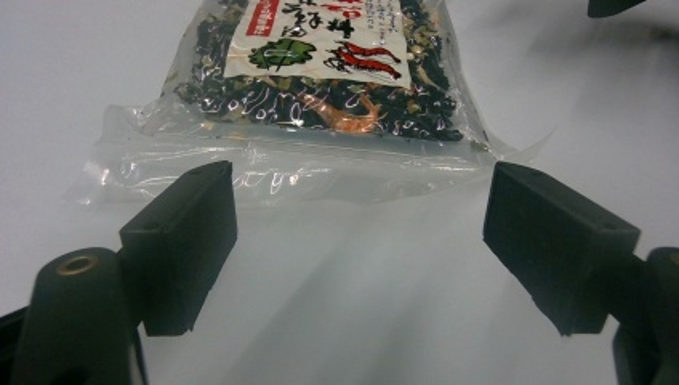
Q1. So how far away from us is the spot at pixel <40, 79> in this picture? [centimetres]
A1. about 20 centimetres

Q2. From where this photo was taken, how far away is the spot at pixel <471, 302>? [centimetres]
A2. about 13 centimetres

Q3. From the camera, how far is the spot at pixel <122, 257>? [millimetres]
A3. about 70 millimetres

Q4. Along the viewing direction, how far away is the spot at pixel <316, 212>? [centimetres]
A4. about 15 centimetres

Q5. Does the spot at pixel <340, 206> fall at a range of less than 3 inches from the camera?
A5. no

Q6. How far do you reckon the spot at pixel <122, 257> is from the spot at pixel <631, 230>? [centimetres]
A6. about 10 centimetres

